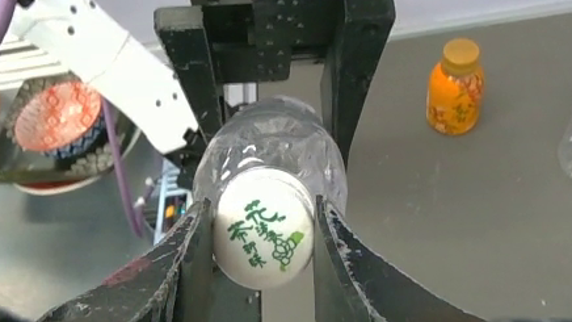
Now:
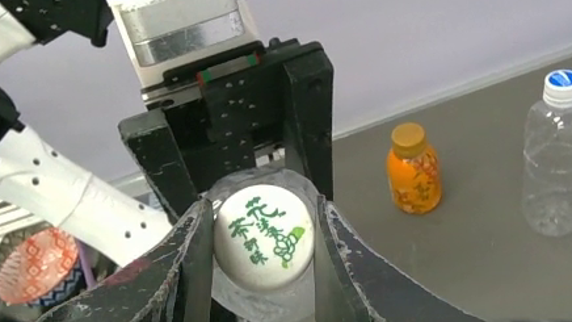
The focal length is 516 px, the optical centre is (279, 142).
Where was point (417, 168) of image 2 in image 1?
[462, 89]
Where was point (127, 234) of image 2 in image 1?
[158, 103]
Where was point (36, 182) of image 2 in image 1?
[71, 31]
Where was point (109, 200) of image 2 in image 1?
[143, 64]
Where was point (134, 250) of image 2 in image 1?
[161, 119]
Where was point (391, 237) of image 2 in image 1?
[417, 152]
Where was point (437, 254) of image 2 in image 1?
[460, 178]
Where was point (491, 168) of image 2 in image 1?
[534, 103]
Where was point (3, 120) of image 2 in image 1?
out of view
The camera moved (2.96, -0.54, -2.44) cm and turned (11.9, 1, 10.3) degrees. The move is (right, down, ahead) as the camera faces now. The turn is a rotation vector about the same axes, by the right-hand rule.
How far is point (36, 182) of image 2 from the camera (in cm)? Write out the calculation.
In image 1: (71, 31)
Lens distortion: small
Corrected for the turn = (71, 31) rotated by (-11.9, -1, -10.3) degrees = (57, 178)
Disparity in x = 57 - 36 = 21 px
Pixels from centre = 57 - 279 = -222 px
Depth = (focal length · move right - pixels from centre · move ahead) / disparity = (516 · 2.96 - (-222) · (-2.44)) / 21 = (1527.36 - 541.68) / 21 = 985.68 / 21 = 46.9 cm
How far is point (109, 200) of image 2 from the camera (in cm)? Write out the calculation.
In image 1: (143, 64)
Lens distortion: small
Corrected for the turn = (143, 64) rotated by (-11.9, -1, -10.3) degrees = (132, 197)
Disparity in x = 132 - 109 = 23 px
Pixels from centre = 132 - 279 = -147 px
Depth = (focal length · move right - pixels from centre · move ahead) / disparity = (516 · 2.96 - (-147) · (-2.44)) / 23 = (1527.36 - 358.68) / 23 = 1168.68 / 23 = 50.8 cm
